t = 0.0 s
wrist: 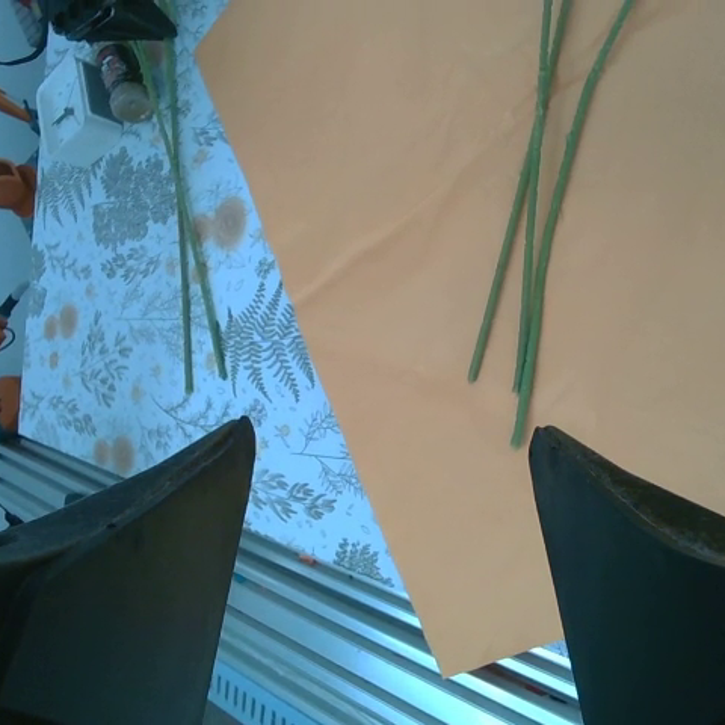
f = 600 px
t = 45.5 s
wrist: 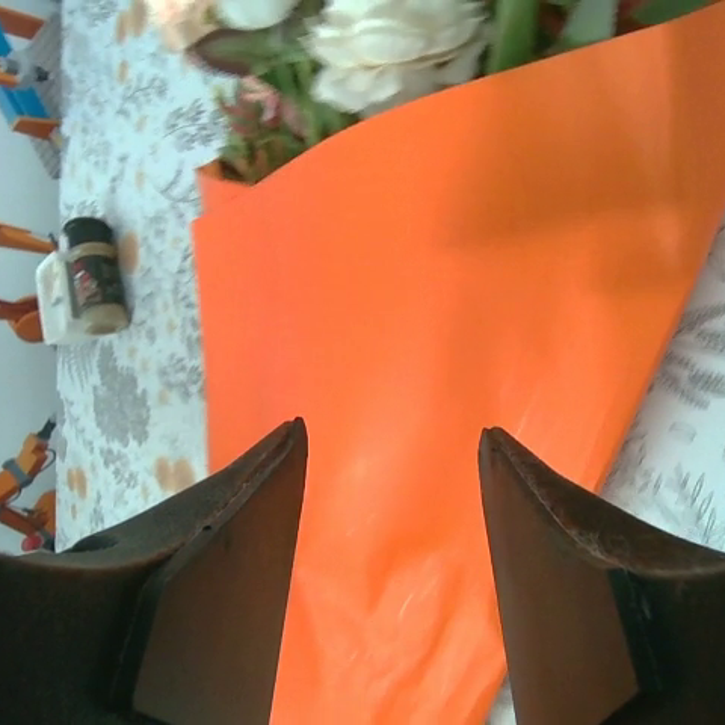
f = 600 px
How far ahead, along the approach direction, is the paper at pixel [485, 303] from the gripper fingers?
About 6.9 cm
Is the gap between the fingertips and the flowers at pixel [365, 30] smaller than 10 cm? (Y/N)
N
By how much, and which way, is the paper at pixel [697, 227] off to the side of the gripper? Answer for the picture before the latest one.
15.6 cm right
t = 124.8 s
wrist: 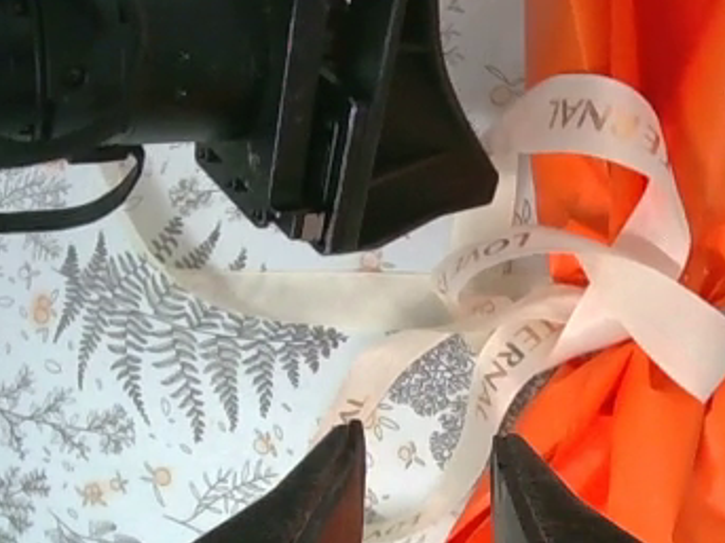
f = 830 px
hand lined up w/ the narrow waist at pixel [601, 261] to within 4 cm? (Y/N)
N
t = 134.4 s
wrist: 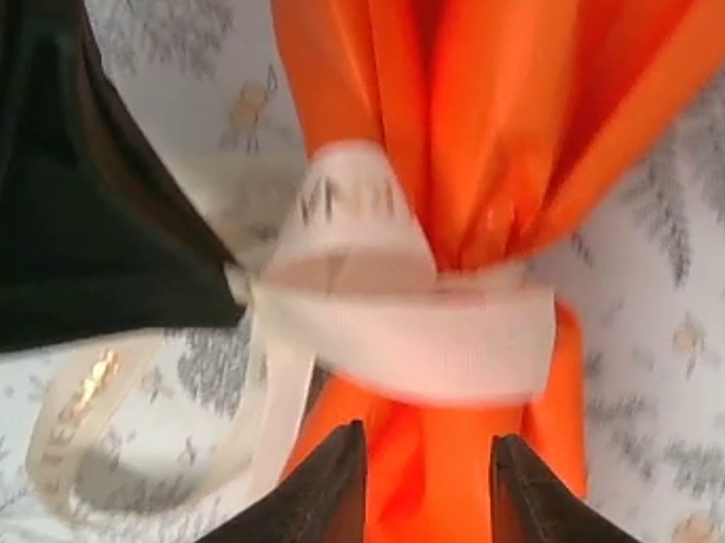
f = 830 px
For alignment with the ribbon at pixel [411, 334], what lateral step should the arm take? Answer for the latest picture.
0.4 cm left
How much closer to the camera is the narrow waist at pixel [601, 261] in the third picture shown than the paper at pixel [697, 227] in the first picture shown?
4.7 cm
